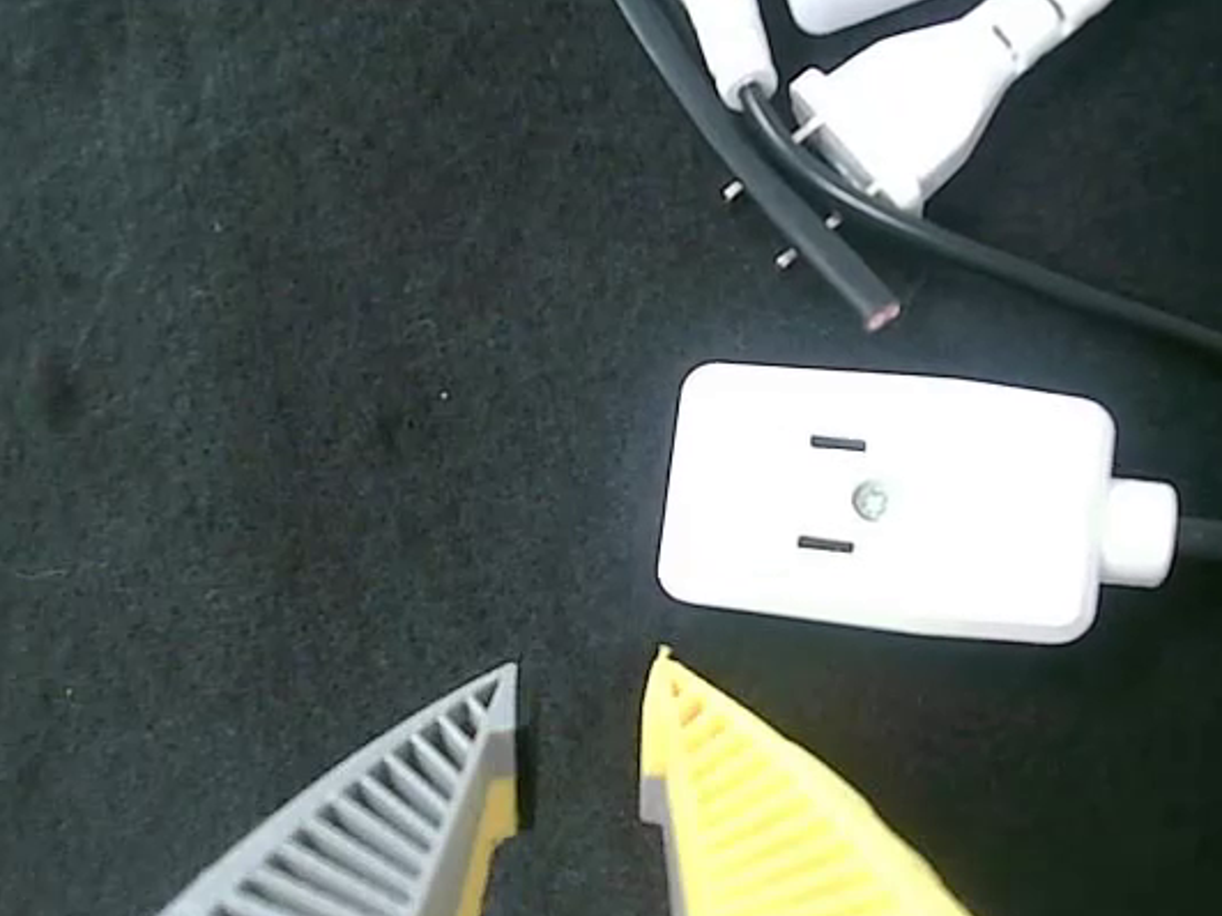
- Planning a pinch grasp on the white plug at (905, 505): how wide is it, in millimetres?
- 29 millimetres
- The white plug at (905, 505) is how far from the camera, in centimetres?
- 11.6 centimetres
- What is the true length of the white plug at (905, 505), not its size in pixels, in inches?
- 2.2 inches
